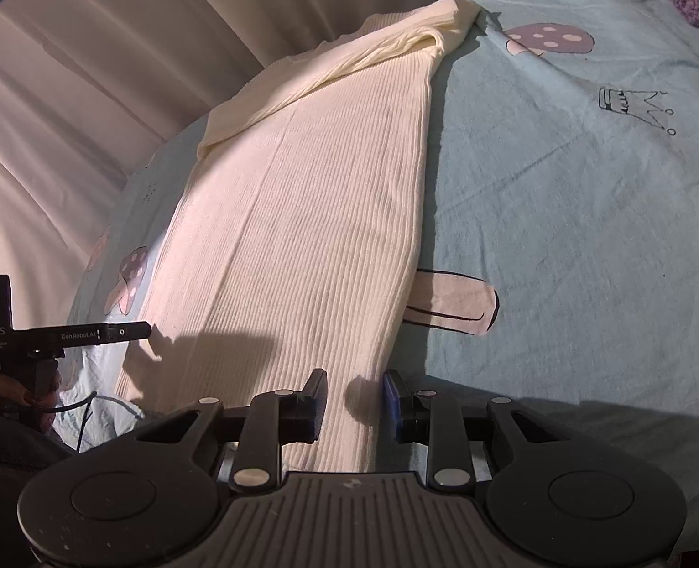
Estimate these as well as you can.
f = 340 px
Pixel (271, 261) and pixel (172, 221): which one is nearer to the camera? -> pixel (271, 261)
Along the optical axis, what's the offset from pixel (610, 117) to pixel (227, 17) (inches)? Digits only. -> 11.8
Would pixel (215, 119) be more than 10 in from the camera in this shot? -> yep
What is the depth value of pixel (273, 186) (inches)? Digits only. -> 11.7
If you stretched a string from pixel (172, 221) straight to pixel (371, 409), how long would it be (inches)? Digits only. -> 15.7
